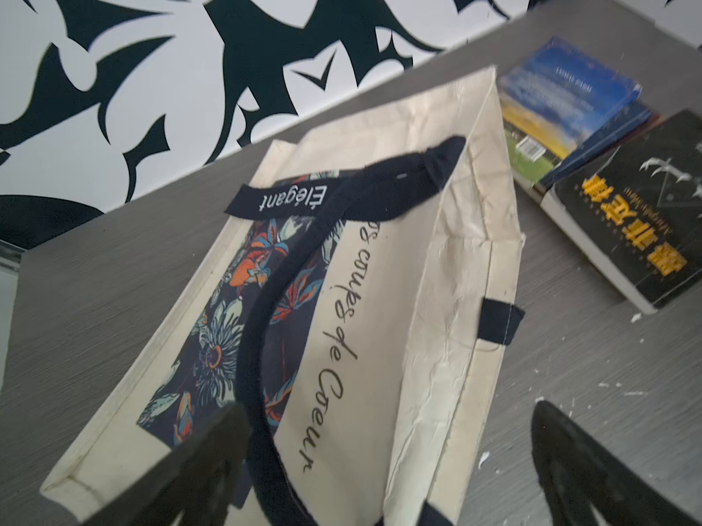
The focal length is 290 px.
| proximity winner the surface at (119, 354) vs the surface at (282, 134) | surface at (119, 354) |
| the surface at (690, 370) depth (inches) | 10.2 |
| distance the surface at (690, 370) to the surface at (52, 26) (inches) | 31.0 |
| further back: the surface at (450, 315) or the surface at (52, 26) | surface at (52, 26) |
| deeper object, the surface at (190, 288) vs the surface at (321, 26) | surface at (321, 26) |
